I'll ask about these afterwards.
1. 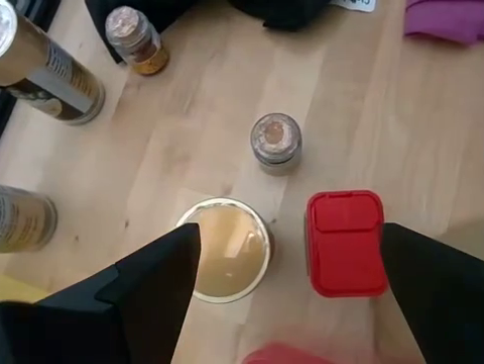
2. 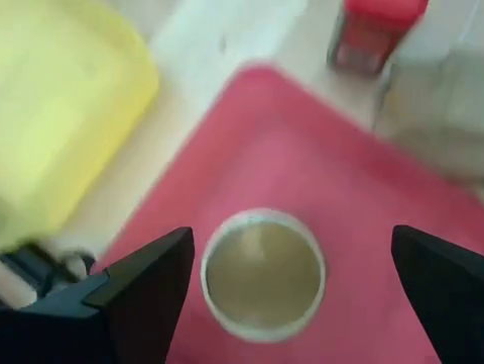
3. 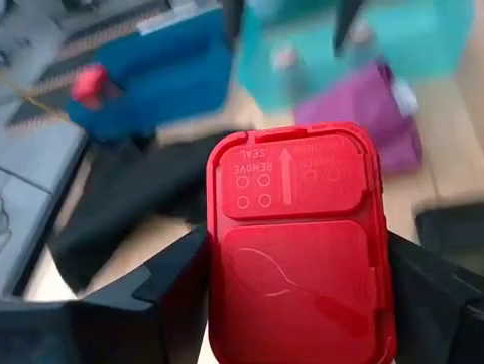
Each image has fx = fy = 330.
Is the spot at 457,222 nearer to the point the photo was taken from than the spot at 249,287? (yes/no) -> No.
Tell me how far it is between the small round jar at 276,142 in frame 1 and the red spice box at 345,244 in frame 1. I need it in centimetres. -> I'd say 9.1cm.
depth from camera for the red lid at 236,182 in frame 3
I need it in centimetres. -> That's 9.0cm.
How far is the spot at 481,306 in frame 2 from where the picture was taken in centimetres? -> About 6.6cm.
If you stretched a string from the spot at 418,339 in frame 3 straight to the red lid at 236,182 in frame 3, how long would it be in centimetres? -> About 5.8cm apart.
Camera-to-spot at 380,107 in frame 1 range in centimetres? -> The depth is 29.6cm.
